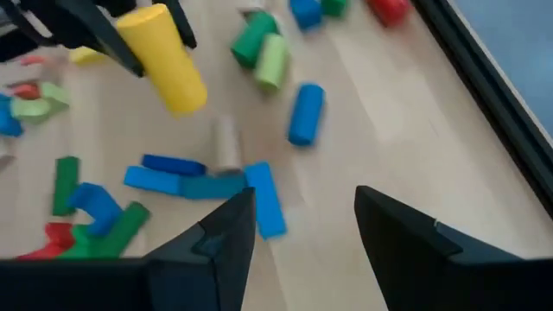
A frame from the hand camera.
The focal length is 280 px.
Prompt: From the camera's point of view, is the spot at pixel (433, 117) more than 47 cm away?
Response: No.

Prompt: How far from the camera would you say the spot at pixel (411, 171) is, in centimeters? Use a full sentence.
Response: By my estimate, the spot at pixel (411, 171) is 27.3 cm from the camera.

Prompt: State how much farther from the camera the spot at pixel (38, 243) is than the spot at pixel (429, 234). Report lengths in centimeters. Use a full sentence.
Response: The depth gap between the spot at pixel (429, 234) and the farther spot at pixel (38, 243) is 28.9 cm.

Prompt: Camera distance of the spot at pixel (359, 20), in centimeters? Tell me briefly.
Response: The spot at pixel (359, 20) sits 33.5 cm from the camera.

